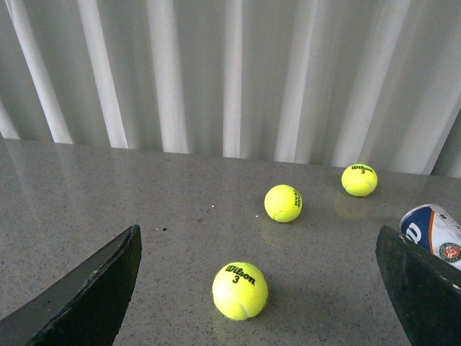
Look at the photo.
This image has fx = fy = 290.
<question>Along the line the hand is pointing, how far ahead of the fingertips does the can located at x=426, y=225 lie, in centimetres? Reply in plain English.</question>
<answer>The can located at x=426, y=225 lies ahead of the gripper tips, along the gripper axis, by 23.7 centimetres.</answer>
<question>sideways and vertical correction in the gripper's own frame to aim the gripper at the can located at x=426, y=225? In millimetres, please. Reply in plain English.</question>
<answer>The alignment correction needed for the can located at x=426, y=225 in the gripper frame is 269 millimetres right and 191 millimetres down.</answer>
